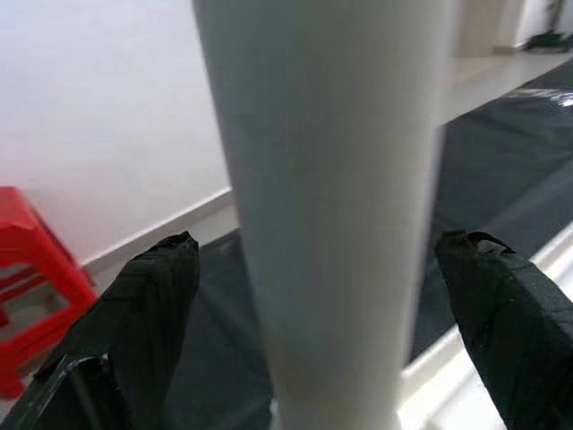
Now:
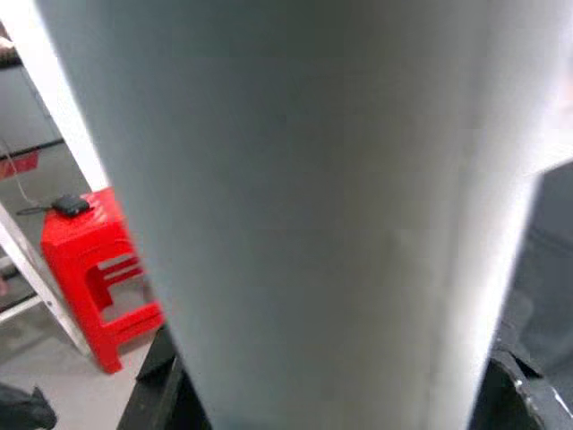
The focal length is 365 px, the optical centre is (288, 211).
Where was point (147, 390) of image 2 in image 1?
on the gripper
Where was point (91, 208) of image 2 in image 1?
out of view
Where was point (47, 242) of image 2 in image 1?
out of view
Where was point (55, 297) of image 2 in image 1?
out of view
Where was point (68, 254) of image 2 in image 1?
out of view
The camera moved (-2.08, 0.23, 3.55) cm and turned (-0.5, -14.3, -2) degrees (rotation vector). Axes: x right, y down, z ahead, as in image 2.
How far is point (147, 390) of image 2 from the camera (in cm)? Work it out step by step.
Same point in image 1: it moves with the camera, so can't triangulate
Depth by eye ≈ 6.4 cm
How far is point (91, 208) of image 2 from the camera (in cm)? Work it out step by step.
Same point in image 1: out of view, so can't triangulate
Depth by eye ≈ 90.6 cm
